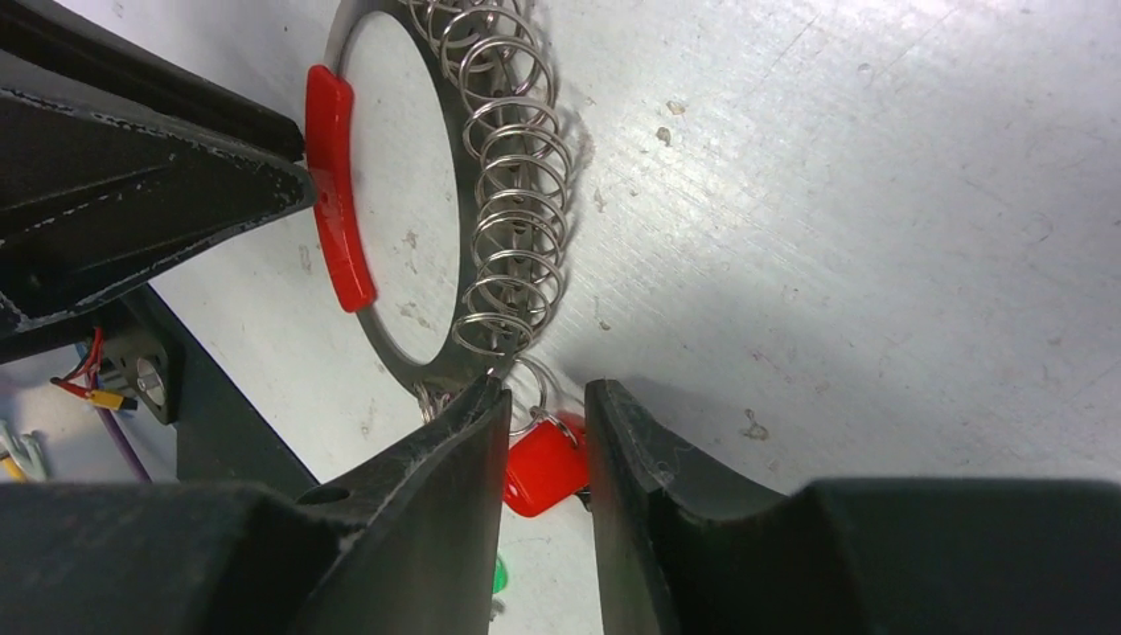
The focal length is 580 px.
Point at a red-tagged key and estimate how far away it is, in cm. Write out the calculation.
Pixel: (546, 466)
Edge pixels: (545, 418), (545, 509)
Apparent size = 509 - 418 = 91 px
Real size ≈ 2.7 cm
Distance from the camera = focal length * real size / apparent size = 580 * 2.7 / 91 = 17.2 cm
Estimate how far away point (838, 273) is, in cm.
11.4
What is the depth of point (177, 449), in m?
0.362
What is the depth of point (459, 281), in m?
0.175
